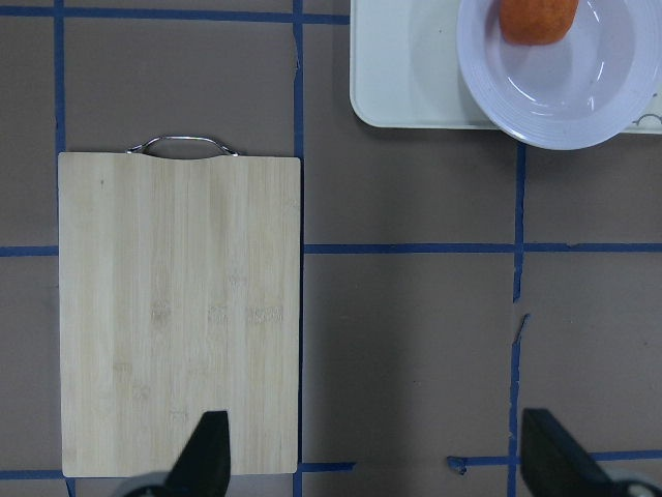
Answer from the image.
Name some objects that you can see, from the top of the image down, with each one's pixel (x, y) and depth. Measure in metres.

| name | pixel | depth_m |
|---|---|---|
| white tray | [404, 71] | 0.503 |
| white plate | [582, 89] | 0.518 |
| wooden cutting board | [179, 280] | 0.487 |

